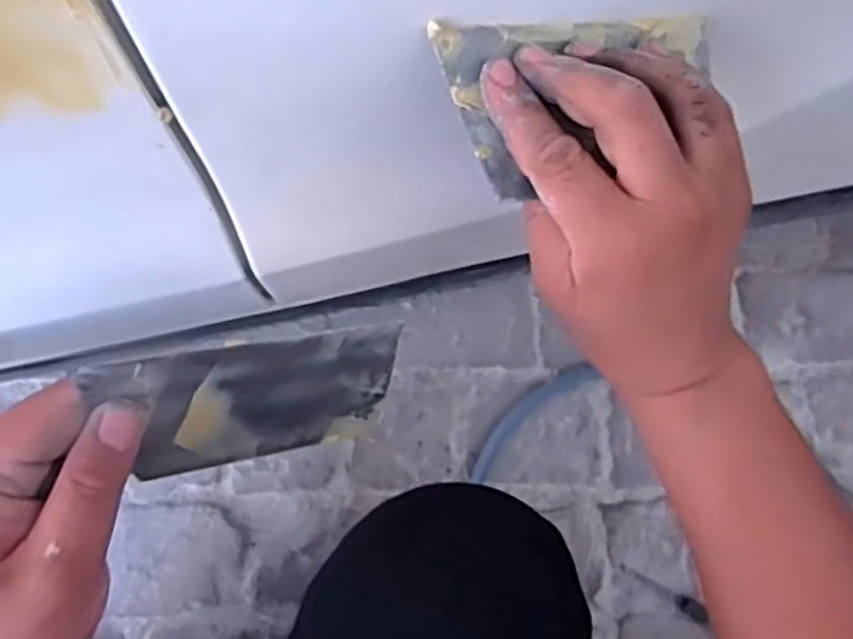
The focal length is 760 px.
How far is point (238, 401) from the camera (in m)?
0.334
